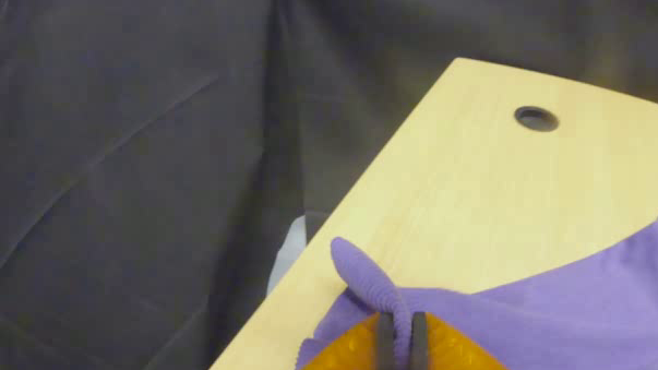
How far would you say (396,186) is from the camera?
1.101 ft

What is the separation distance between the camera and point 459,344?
10.7cm

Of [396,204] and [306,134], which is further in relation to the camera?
[306,134]

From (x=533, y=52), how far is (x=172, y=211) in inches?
27.75

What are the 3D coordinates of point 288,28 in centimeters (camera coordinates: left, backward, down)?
(11.4, -76.8, -42.4)

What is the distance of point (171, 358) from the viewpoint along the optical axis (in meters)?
0.602

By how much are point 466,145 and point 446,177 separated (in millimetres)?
64

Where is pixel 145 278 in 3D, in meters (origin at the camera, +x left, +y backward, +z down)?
(0.338, -0.547, 0.188)

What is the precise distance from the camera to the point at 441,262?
25.9 centimetres

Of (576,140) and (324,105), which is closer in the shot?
(576,140)

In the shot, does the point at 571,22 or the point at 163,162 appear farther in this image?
the point at 163,162

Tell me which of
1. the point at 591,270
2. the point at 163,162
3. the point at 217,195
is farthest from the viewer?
the point at 217,195

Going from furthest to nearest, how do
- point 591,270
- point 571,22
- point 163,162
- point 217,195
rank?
point 217,195 > point 163,162 > point 571,22 > point 591,270

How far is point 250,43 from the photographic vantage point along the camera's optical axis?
673 millimetres

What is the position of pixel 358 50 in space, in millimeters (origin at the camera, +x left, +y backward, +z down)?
(-55, -709, -332)

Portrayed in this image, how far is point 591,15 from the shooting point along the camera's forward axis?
0.358m

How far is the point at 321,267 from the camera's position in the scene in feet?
0.898

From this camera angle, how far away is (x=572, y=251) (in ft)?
0.771

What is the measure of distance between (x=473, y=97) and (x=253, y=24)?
0.496m

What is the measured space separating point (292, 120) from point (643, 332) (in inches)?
34.18

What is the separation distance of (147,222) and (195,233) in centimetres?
12.6

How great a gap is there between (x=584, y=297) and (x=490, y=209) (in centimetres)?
12.6

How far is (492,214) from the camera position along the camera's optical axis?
284 mm
